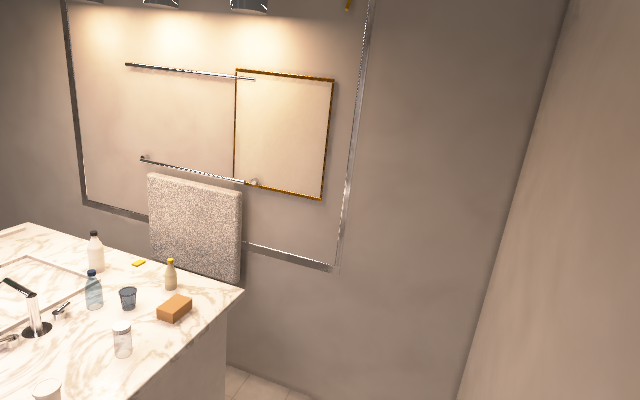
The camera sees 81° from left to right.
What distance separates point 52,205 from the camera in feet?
9.01

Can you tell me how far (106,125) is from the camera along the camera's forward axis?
92.76 inches

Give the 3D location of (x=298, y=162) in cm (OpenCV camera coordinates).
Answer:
(-11.2, -19.6, 196.1)

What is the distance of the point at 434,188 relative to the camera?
1.76 m

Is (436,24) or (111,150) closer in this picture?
(436,24)

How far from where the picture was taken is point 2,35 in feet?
8.04

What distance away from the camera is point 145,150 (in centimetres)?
230.3

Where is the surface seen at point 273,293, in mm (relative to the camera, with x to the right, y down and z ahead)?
(-280, 563, 2265)

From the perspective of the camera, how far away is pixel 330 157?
190.0 centimetres

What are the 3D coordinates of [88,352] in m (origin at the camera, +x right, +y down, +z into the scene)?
(-0.870, 0.573, 1.413)

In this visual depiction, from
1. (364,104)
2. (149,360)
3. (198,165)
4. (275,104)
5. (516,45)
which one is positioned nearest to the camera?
(149,360)

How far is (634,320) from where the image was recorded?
1.812ft

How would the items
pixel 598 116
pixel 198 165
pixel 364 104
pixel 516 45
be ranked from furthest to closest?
pixel 198 165 > pixel 364 104 > pixel 516 45 > pixel 598 116

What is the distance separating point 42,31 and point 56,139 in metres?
0.67

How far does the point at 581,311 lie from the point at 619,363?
180 millimetres

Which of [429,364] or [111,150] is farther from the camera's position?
[111,150]

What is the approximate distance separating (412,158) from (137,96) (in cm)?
162.6

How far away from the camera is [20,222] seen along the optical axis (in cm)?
293.5

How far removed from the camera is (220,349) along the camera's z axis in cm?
193.8

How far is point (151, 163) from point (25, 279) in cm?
83.1

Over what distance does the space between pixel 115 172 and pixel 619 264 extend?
8.494 ft

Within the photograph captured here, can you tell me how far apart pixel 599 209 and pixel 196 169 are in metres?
1.95
